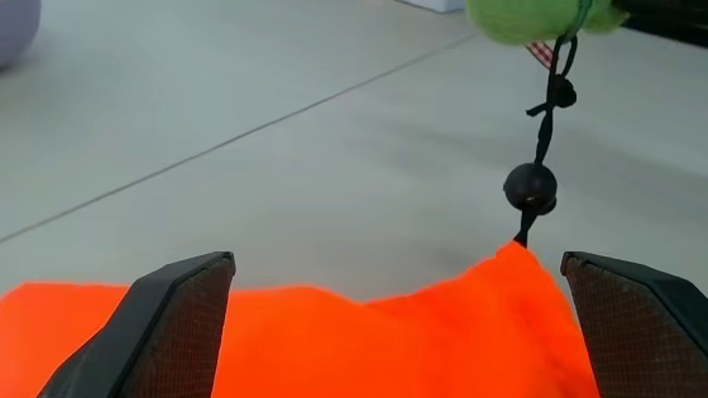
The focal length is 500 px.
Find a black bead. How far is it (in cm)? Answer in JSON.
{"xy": [529, 187], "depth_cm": 16.7}
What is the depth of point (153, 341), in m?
0.066
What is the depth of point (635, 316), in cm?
7.8
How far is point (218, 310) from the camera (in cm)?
9.3
